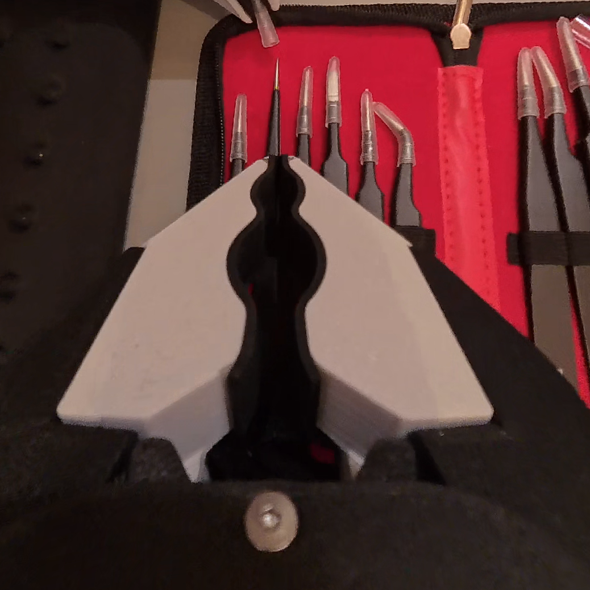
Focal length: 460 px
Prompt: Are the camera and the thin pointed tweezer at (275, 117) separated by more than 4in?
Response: Yes

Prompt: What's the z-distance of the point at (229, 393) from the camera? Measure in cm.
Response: About 7.4cm

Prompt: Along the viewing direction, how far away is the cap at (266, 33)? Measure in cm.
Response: About 14.6cm

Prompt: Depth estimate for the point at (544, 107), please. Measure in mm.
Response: About 148mm

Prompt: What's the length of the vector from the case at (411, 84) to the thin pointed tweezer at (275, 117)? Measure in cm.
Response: About 5.0cm

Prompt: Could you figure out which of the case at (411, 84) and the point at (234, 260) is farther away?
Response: The case at (411, 84)

